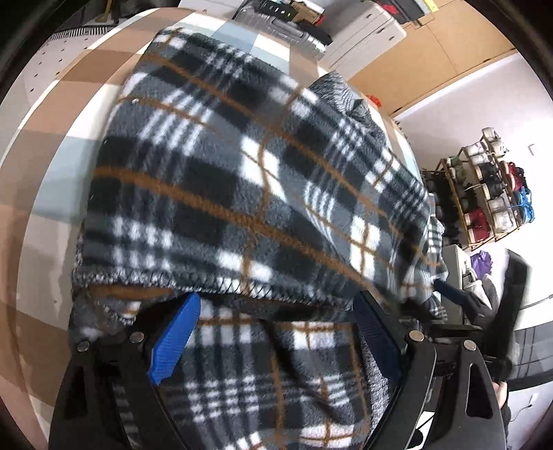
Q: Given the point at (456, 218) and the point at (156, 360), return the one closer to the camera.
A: The point at (156, 360)
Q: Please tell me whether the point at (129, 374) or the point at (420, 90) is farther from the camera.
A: The point at (420, 90)
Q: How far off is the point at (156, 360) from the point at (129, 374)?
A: About 1.3 cm
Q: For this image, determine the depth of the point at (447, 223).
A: About 116.7 cm
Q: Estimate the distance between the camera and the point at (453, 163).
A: About 119.2 cm
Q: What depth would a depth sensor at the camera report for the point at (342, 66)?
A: About 97.7 cm
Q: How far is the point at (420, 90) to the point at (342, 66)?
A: About 104.8 cm
